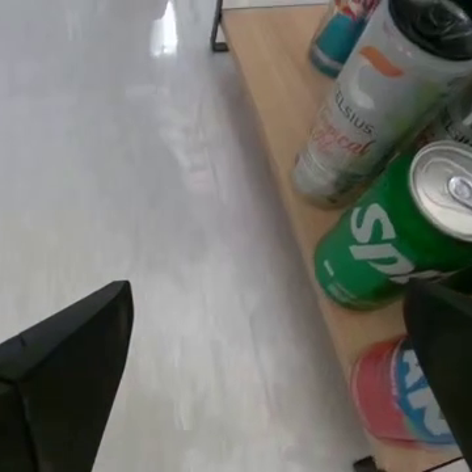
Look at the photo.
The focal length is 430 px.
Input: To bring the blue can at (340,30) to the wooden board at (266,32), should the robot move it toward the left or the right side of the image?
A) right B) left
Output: B) left
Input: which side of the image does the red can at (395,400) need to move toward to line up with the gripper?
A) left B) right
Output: A) left
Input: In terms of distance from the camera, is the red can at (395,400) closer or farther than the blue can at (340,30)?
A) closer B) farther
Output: A) closer
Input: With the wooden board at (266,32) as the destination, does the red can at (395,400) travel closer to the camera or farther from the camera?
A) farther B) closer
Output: A) farther
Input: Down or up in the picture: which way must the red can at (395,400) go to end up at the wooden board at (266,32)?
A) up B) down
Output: A) up
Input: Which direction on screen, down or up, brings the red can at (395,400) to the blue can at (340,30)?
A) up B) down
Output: A) up
